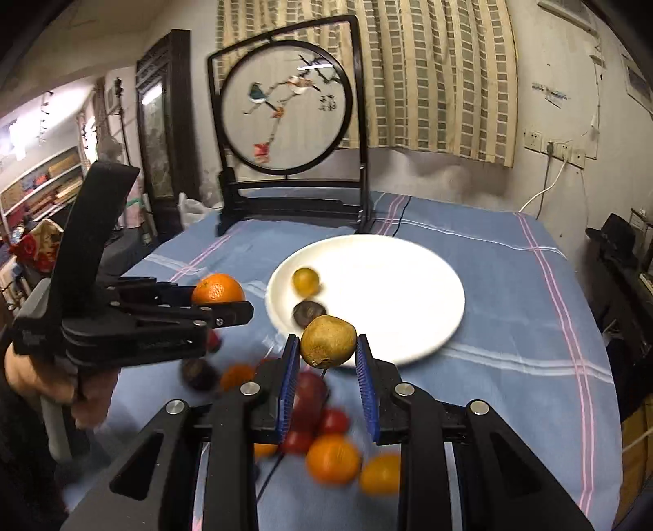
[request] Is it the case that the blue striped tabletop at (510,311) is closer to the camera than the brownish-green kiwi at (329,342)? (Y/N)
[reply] N
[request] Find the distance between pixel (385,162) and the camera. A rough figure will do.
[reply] 104 cm
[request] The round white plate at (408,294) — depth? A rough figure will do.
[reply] 34 cm
